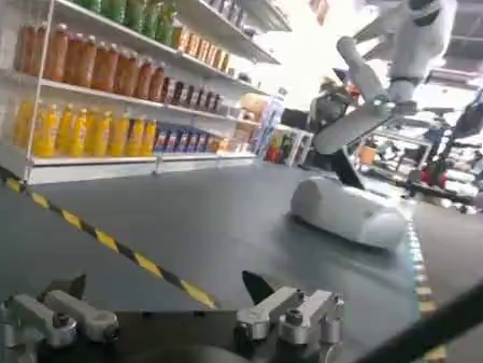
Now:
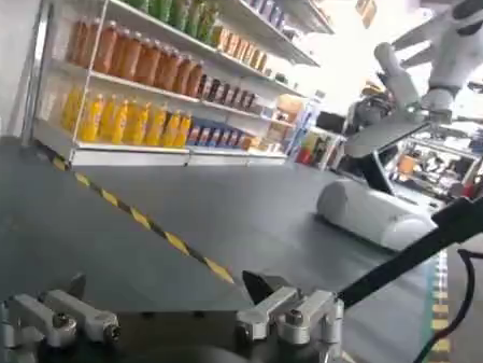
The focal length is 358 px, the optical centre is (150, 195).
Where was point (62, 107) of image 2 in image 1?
[14, 120]
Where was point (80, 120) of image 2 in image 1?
[33, 134]
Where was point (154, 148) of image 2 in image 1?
[118, 158]
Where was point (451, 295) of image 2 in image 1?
[434, 290]
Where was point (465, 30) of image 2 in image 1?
[421, 21]
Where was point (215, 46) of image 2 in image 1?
[176, 48]
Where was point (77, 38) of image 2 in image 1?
[25, 44]
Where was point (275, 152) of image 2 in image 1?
[244, 152]
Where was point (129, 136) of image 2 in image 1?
[90, 147]
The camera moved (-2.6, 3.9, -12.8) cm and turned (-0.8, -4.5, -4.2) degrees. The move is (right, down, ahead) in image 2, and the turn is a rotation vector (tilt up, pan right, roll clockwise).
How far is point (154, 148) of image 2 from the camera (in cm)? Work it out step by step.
Match in image 1: (118, 158)
Lens distortion: small
Corrected for the turn = (118, 158) rotated by (0.8, 4.5, 4.2) degrees = (149, 152)
Disparity in x = 149 - 154 = -5 px, too small to triangulate
Depth ≈ 213.8 cm
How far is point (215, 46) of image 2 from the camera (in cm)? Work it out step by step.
Match in image 1: (176, 48)
Lens distortion: small
Corrected for the turn = (176, 48) rotated by (0.8, 4.5, 4.2) degrees = (216, 44)
Disparity in y = 44 - 46 = -2 px, too small to triangulate
Depth ≈ 215.5 cm
